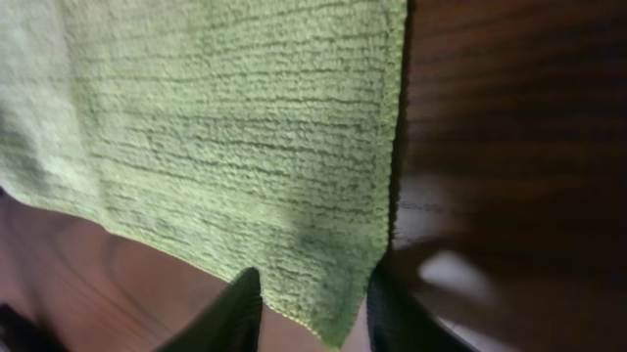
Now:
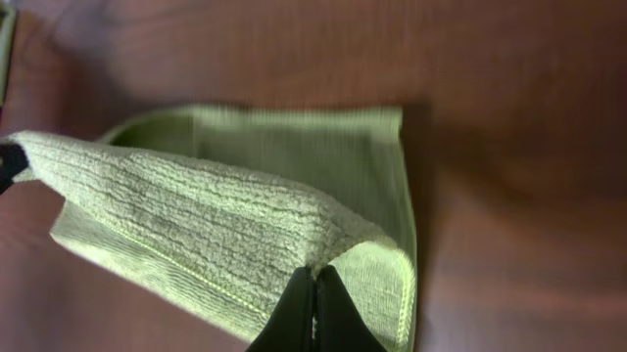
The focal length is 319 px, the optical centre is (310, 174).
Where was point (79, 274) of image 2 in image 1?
out of view
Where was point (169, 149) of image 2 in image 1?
out of view
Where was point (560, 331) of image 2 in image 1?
out of view
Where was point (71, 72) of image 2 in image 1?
out of view
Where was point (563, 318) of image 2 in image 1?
out of view
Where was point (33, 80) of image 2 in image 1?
out of view
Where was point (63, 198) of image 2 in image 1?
out of view
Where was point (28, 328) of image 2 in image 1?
out of view
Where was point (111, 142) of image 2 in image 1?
out of view
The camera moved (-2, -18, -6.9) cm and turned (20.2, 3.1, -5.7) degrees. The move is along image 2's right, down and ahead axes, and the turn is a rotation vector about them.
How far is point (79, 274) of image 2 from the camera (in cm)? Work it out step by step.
In image 1: out of view, so can't triangulate
Depth ≈ 30.3 cm
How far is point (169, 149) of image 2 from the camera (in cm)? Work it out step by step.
In image 1: out of view, so can't triangulate
Depth ≈ 24.2 cm
